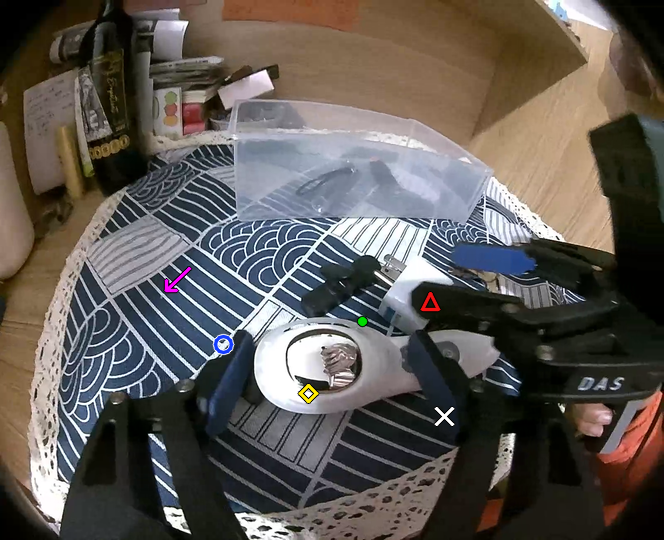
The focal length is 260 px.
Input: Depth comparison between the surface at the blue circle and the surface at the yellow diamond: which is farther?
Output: the surface at the blue circle
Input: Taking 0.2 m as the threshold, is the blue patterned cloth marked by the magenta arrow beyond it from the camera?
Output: no
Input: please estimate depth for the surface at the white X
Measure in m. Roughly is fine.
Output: 0.07 m
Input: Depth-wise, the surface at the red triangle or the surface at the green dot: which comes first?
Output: the surface at the red triangle
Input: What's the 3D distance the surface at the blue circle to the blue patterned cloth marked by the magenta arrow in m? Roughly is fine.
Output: 0.05 m
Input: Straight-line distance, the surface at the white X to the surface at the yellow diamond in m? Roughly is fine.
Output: 0.05 m
